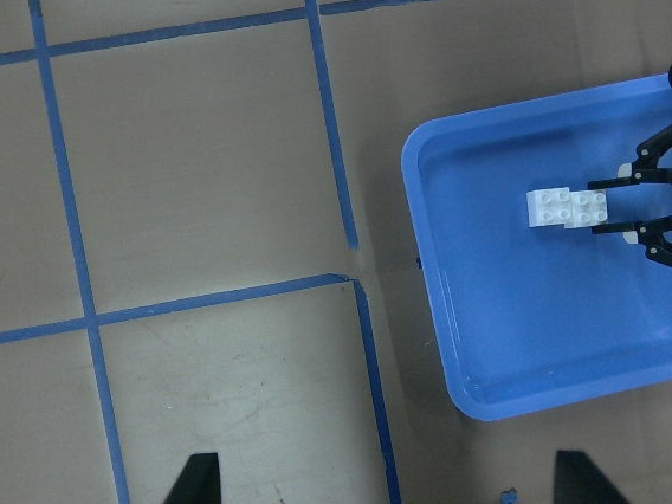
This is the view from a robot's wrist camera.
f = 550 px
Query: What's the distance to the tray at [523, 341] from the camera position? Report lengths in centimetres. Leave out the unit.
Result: 50.2
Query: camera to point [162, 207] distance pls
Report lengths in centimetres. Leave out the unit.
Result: 49.4
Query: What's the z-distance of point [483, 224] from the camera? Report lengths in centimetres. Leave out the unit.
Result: 50.1
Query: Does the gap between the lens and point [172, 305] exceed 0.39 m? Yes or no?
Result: Yes
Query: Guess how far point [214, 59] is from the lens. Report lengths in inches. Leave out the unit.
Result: 19.5
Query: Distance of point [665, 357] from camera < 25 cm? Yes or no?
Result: No
